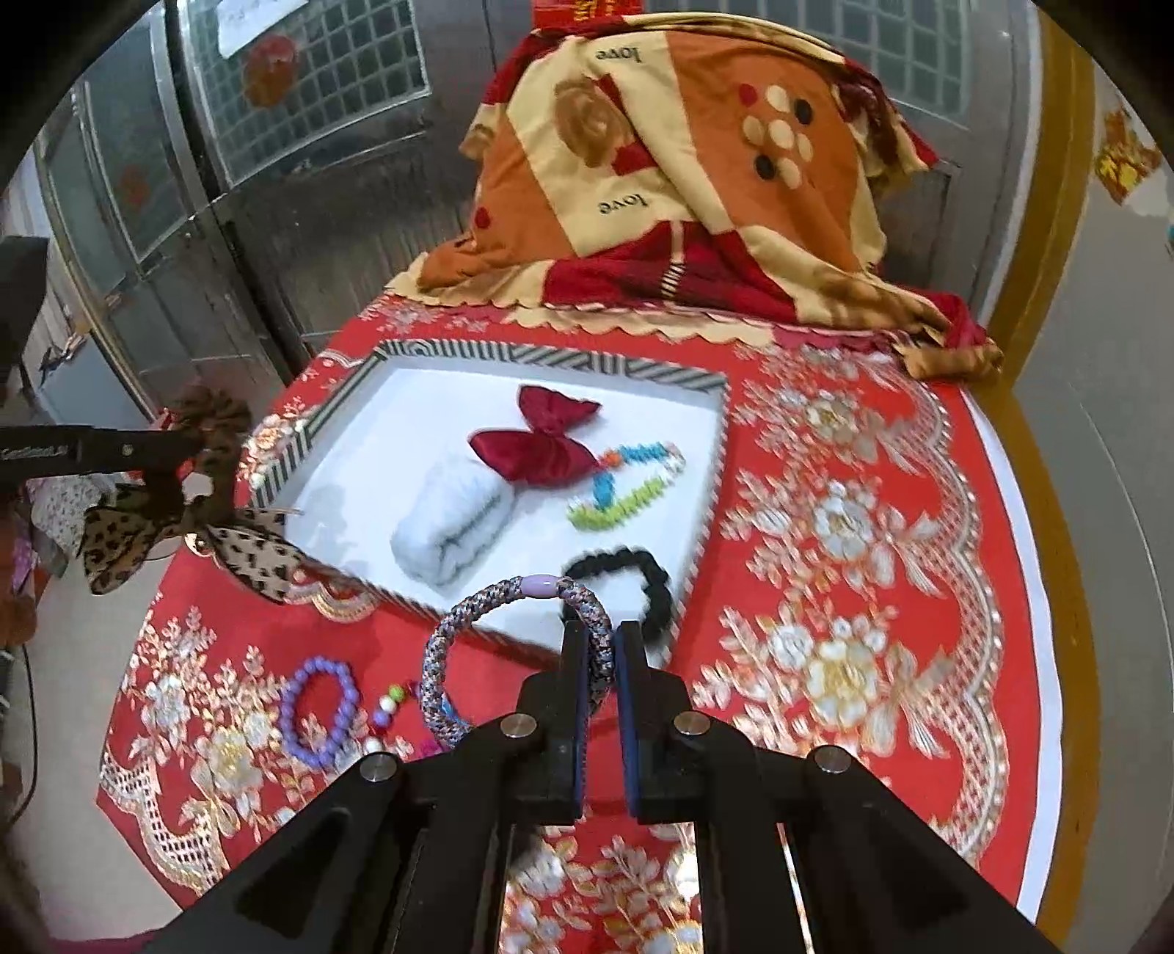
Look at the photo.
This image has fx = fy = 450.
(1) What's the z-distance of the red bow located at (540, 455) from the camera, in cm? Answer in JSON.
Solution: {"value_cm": 29.5}
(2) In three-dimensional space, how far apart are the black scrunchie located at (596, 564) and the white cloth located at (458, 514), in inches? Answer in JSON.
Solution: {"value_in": 3.4}
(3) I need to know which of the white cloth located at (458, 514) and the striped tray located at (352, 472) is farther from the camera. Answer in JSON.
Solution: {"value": "striped tray"}
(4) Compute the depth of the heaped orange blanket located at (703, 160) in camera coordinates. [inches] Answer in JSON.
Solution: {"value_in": 15.3}
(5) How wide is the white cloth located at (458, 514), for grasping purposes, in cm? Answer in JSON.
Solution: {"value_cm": 5.5}
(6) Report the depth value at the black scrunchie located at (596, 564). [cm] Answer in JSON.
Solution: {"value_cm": 26.0}
